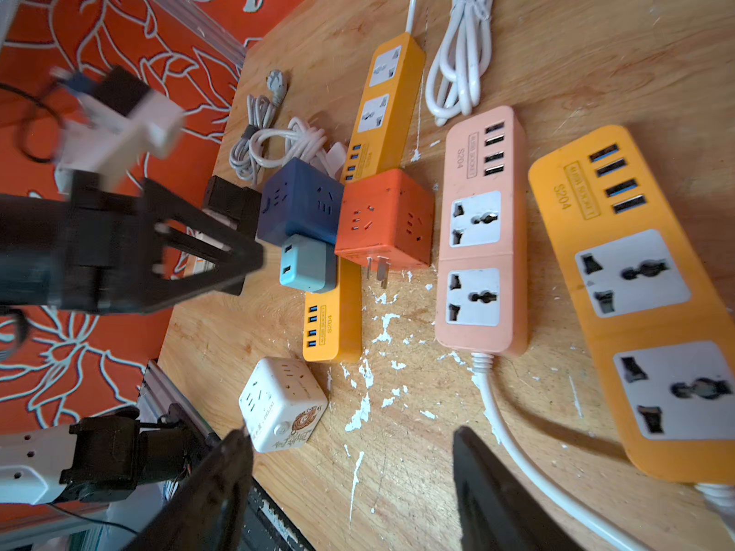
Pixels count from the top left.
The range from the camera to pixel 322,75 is 457 millimeters.
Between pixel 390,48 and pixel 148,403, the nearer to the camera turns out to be pixel 390,48.
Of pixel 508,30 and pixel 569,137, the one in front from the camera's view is pixel 569,137.
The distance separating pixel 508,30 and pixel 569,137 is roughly 119 millimeters.
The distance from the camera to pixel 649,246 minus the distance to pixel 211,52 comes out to -567 millimeters.
